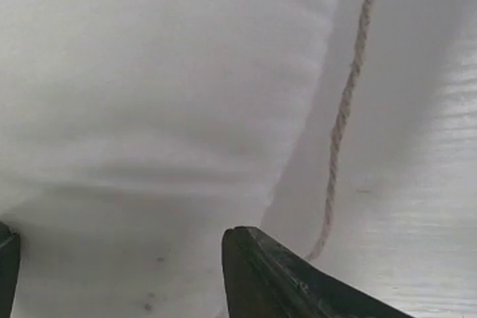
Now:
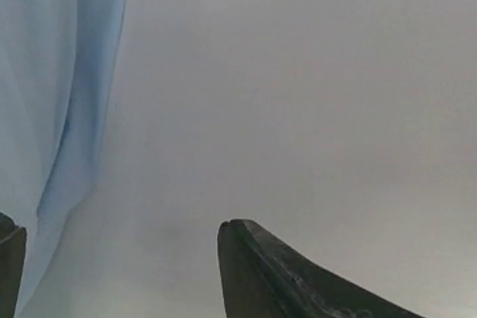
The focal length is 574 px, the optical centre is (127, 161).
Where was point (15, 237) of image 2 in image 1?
on the gripper
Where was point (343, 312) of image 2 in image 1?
on the gripper
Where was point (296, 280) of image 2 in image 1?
on the gripper
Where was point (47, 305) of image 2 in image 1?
out of view
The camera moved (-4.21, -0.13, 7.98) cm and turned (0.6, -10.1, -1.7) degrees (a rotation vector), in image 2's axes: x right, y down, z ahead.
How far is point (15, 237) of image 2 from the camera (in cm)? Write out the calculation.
In image 1: it moves with the camera, so can't triangulate
Depth ≈ 14.5 cm
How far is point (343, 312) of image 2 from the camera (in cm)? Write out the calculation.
In image 1: it moves with the camera, so can't triangulate
Depth ≈ 8.6 cm
